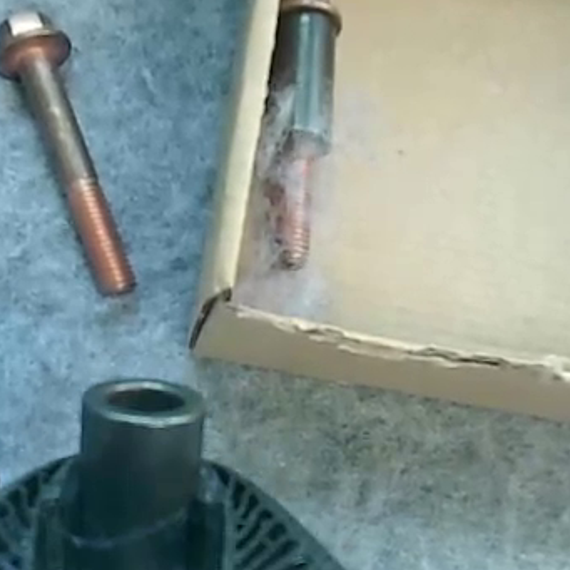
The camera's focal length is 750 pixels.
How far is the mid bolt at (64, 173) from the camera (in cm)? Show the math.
Physical size ≈ 7.1 cm
Opposite edges: (20, 12), (96, 286)
Apparent size = √((96 - 20)² + (286 - 12)²) = 284 px
Distance = focal length × physical size / apparent size = 750 × 7.1 / 284 = 18.8 cm
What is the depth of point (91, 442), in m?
0.11
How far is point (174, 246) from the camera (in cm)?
19.6
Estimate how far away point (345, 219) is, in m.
0.20
